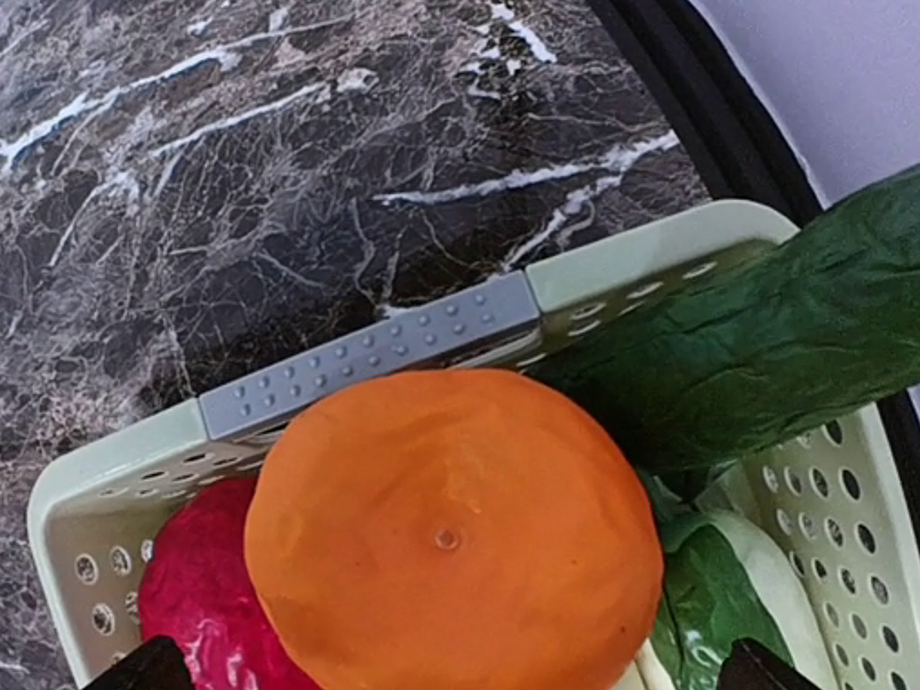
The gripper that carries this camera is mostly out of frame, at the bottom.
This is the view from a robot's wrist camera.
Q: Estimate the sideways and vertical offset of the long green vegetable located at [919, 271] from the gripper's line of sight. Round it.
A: Slide 6 cm right and 7 cm up.
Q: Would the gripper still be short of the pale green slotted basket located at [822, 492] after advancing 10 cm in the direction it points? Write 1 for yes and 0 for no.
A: 0
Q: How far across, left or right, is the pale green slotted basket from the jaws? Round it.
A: About 10 cm right, I think.
